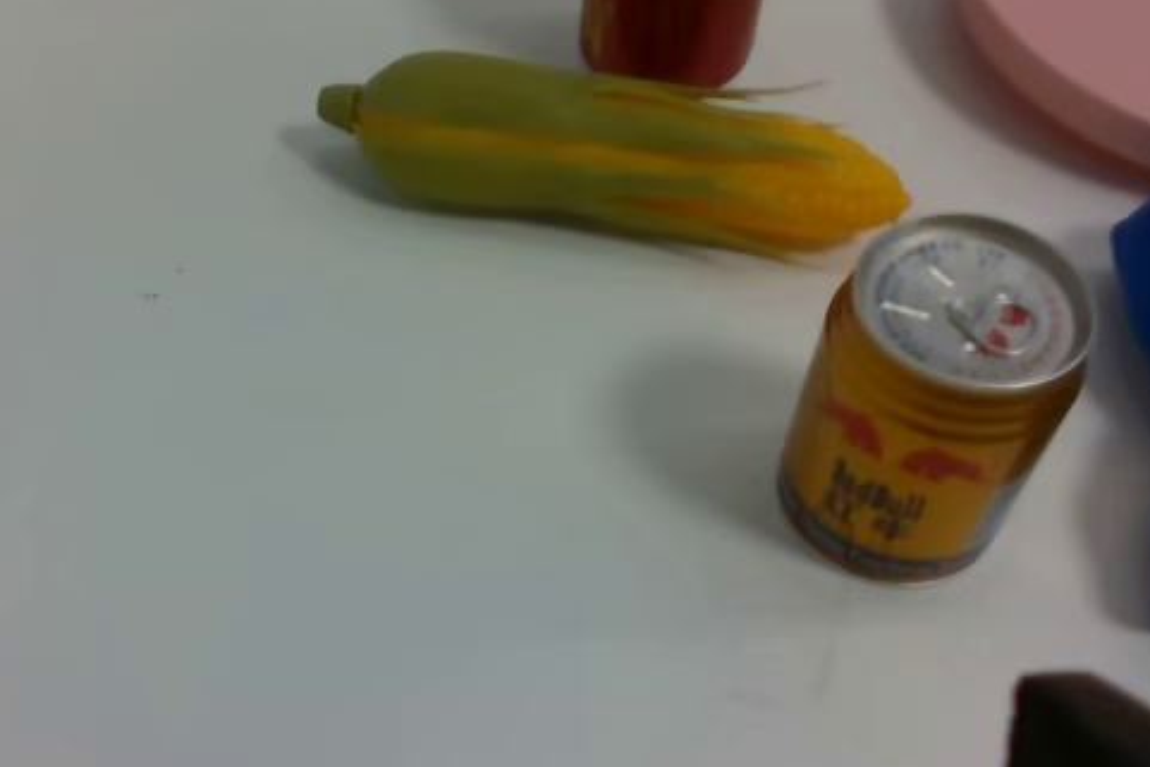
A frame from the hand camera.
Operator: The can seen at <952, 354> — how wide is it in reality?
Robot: 2.3 inches
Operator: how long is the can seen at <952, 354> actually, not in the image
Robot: 4.0 inches
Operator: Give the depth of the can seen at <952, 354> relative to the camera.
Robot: 13.7 inches
